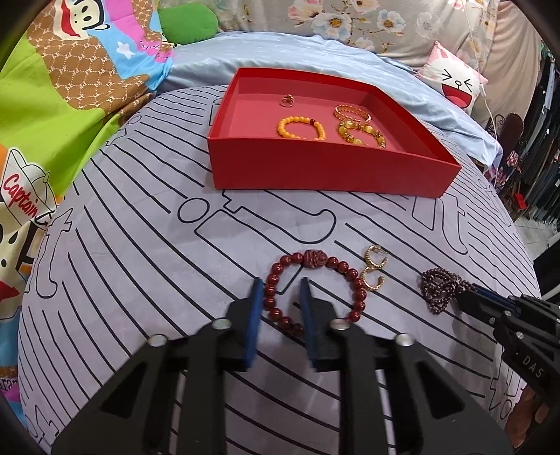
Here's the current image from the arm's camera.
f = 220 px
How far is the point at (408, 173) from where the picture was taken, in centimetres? 16.5 centimeters
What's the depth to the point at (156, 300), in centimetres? 11.3 centimeters
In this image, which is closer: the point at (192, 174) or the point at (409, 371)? the point at (409, 371)
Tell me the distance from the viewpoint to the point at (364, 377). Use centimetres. 4.9 centimeters
